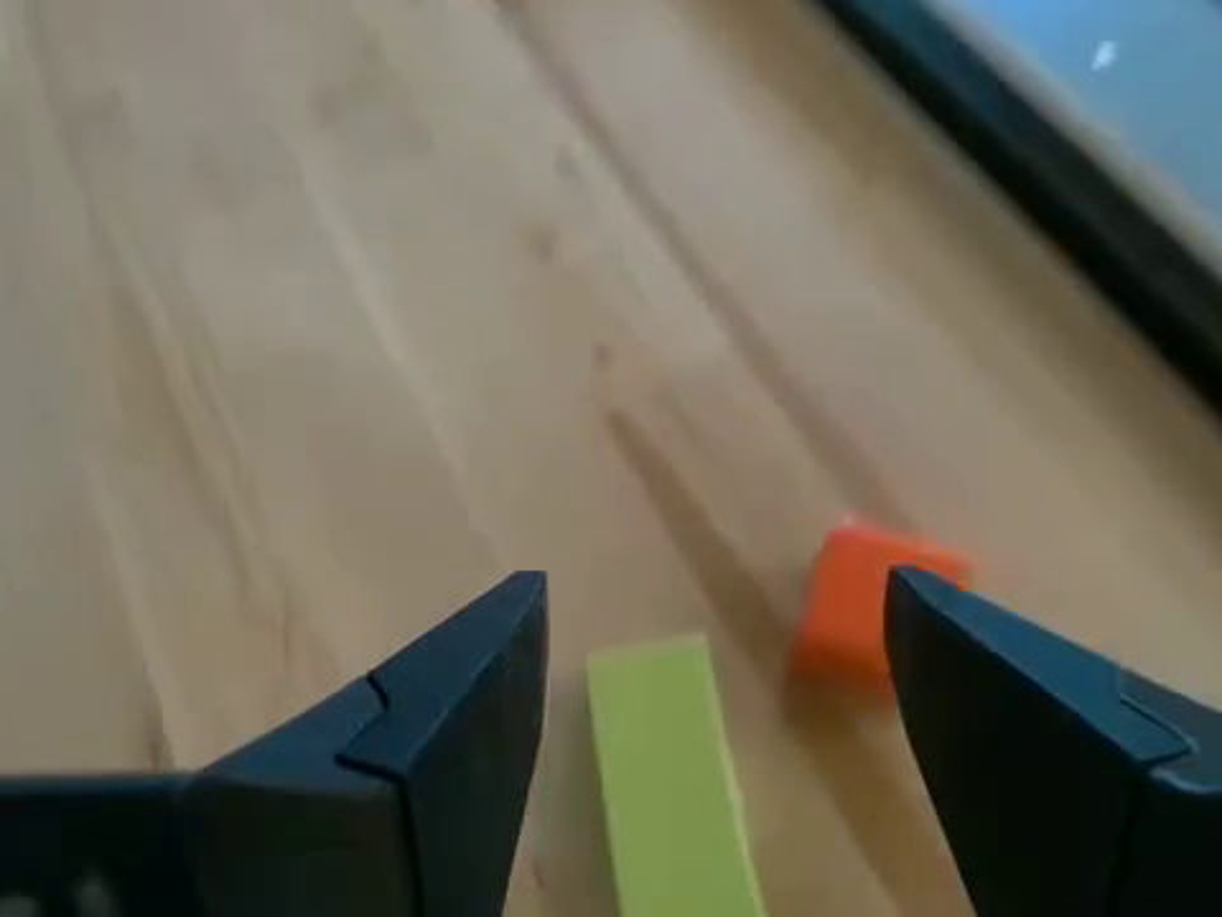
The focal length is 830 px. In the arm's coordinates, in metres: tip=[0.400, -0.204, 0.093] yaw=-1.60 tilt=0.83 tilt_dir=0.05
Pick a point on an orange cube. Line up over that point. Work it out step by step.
Orange cube: pixel (843, 622)
Going straight down, the gripper lands at: (725, 718)
Offset right in the image ≈ 0.026 m
Offset up in the image ≈ 0.017 m
Image right, in the arm's axes = (cos(yaw), sin(yaw)) = (cos(-1.60), sin(-1.60)) = (-0.029, -1.000)
Image up, in the arm's axes = (-sin(yaw), cos(yaw)) = (1.000, -0.029)
Move = offset right × image right + offset up × image up = 0.026 × (-0.029, -1.000) + 0.017 × (1.000, -0.029) = (0.016, -0.026) m
Goal = tip + move = (0.400, -0.204) + (0.016, -0.026) = (0.416, -0.230) m
Length of the move = √(0.016² + (-0.026)²) = 0.031 m
Lined up before the move (within 0.02 m)? 0.031 ≥ 0.02, so no
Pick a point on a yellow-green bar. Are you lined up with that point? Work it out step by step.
Yellow-green bar: pixel (678, 844)
Going straight down, the gripper lands at: (725, 718)
Offset right in the image ≈ -0.011 m
Offset up in the image ≈ -0.025 m
Image right, in the arm's axes = (cos(yaw), sin(yaw)) = (cos(-1.60), sin(-1.60)) = (-0.029, -1.000)
Image up, in the arm's axes = (-sin(yaw), cos(yaw)) = (1.000, -0.029)
Move = offset right × image right + offset up × image up = -0.011 × (-0.029, -1.000) + (-0.025) × (1.000, -0.029) = (-0.025, 0.012) m
Goal = tip + move = (0.400, -0.204) + (-0.025, 0.012) = (0.375, -0.192) m
Length of the move = √((-0.025)² + 0.012²) = 0.028 m
Lined up (within 0.02 m)? 0.028 ≥ 0.02, so no
